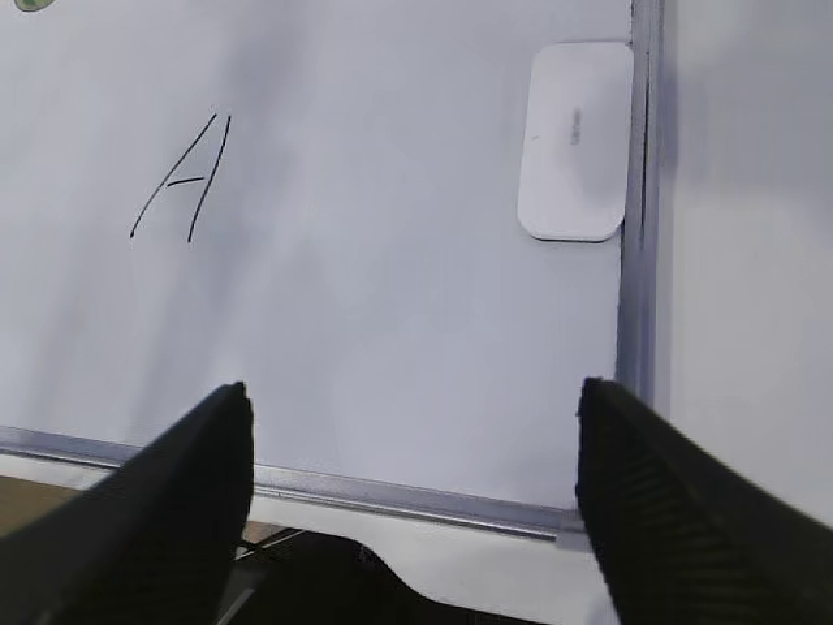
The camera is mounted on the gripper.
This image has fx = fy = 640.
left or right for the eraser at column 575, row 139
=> Easy: right.
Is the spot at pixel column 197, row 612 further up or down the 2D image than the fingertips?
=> The spot at pixel column 197, row 612 is further down in the 2D image.
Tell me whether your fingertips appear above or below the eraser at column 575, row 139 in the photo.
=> The fingertips appear below the eraser at column 575, row 139 in the photo.
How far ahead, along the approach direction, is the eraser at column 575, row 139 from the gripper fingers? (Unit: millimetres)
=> Approx. 280 millimetres.
